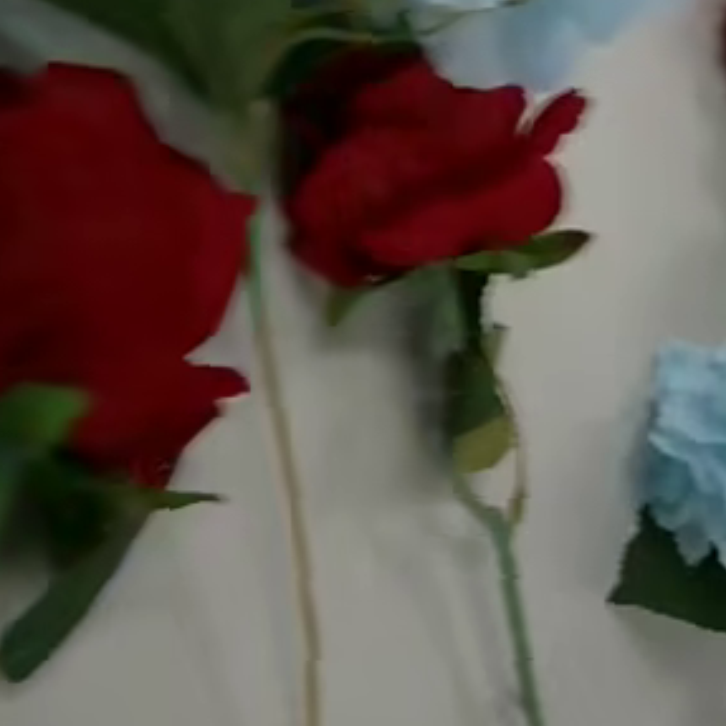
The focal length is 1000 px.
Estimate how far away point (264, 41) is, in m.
0.22
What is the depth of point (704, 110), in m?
0.47
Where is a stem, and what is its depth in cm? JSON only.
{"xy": [304, 572], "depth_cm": 27.8}
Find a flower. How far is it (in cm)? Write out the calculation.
Pixel: (383, 160)
Opposite edges: (436, 74), (436, 261)
Span in pixels = 261 - 74 = 187 px
Actual span: about 4.7 cm
Distance = focal length * actual span / span in pixels = 1000 * 4.7 / 187 = 25.1 cm
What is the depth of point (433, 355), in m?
0.32
